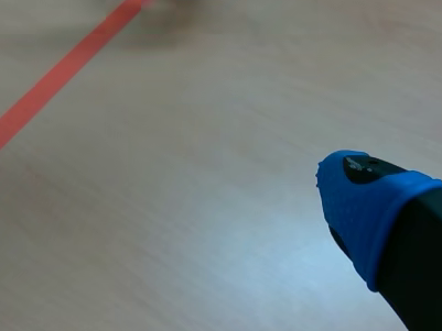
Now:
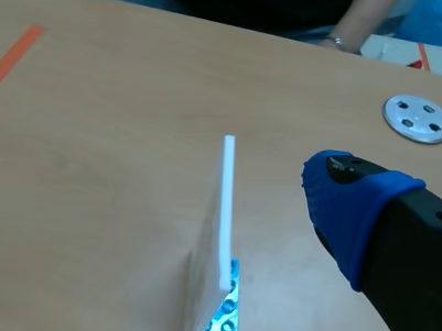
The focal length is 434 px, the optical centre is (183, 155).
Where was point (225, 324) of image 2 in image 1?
hidden
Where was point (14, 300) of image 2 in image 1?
[215, 155]
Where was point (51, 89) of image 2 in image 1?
out of view
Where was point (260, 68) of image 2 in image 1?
out of view
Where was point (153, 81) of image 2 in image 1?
out of view
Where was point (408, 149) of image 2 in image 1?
out of view
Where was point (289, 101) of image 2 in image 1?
out of view
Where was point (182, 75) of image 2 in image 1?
out of view
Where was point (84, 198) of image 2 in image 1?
[282, 78]
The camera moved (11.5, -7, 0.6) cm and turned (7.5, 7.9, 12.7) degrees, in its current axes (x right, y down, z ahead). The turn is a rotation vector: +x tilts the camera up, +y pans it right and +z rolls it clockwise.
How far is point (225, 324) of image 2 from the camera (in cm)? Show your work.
In image 1: hidden, so can't triangulate
Depth by eye ≈ 32.4 cm
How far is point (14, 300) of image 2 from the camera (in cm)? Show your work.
In image 1: (215, 155)
Lens distortion: small
With the camera's turn undone = (215, 155) rotated by (-7.5, -7.9, -12.7) degrees = (161, 211)
Parallax in x = 161 − 14 = 147 px
Pixels from centre = 161 − 183 = -22 px
Depth = (focal length × move right − pixels from centre × move ahead) ÷ parallax = (434 × 11.5 − (-22) × 0.6) ÷ 147 = (4991 − (-13.2)) ÷ 147 = 5004.2 ÷ 147 = 34.0 cm
